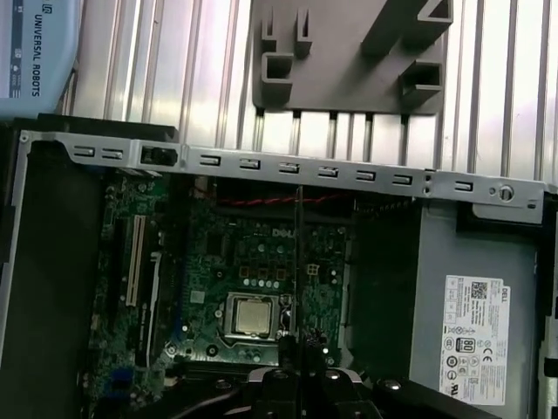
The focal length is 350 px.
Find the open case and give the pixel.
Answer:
(288,165)

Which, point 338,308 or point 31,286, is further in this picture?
point 338,308

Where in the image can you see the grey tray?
[349, 61]

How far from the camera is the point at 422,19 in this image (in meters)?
0.335

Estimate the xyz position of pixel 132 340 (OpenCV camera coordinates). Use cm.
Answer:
(-14.2, 12.2, 33.4)

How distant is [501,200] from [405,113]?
19.8cm

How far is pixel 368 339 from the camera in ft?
0.949

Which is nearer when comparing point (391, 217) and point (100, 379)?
point (391, 217)

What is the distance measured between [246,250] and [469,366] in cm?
21.1

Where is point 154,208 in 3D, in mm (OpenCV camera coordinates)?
(-122, -6, 343)

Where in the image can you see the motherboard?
(219, 253)

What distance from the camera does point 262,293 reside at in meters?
0.344

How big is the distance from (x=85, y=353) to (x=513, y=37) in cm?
56.9

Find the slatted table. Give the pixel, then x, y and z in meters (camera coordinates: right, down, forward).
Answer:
(506, 86), at (0.258, -0.144, 0.386)

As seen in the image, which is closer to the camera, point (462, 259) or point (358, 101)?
point (462, 259)

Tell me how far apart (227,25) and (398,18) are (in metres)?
0.177

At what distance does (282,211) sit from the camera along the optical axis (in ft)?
1.144

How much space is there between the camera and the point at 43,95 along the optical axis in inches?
12.66

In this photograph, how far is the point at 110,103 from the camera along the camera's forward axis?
1.170 feet

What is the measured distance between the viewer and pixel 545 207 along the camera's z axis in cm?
20.7

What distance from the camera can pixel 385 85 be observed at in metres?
0.372
